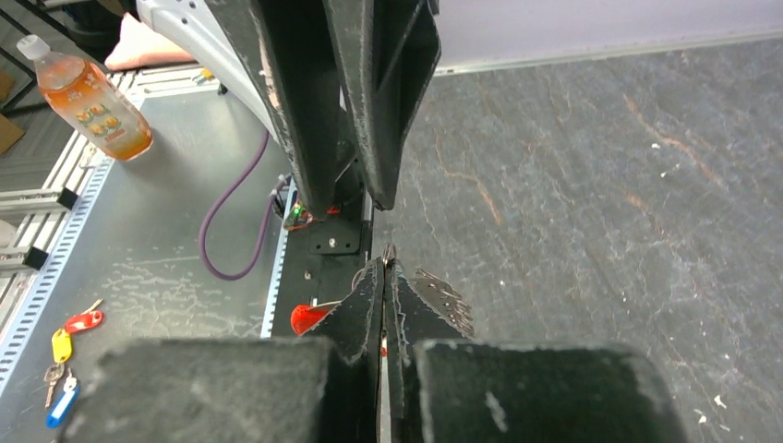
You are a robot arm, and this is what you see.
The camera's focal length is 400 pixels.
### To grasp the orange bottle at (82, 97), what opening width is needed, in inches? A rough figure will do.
3

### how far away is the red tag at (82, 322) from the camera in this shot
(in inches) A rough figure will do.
21

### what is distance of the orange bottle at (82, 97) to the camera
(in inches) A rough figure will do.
22

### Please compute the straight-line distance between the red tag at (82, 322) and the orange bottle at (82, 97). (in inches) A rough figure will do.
13

